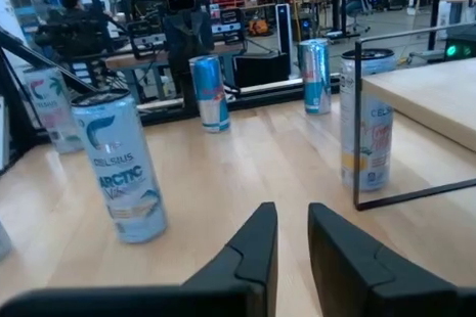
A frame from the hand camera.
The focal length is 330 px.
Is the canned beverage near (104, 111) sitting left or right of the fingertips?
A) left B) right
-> A
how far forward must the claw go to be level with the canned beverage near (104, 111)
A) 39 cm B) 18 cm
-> B
